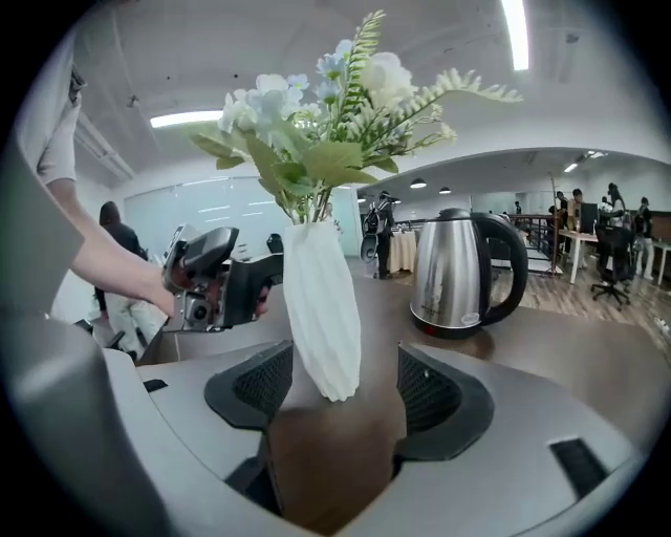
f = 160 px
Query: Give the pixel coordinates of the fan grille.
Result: Can't see any fan grille
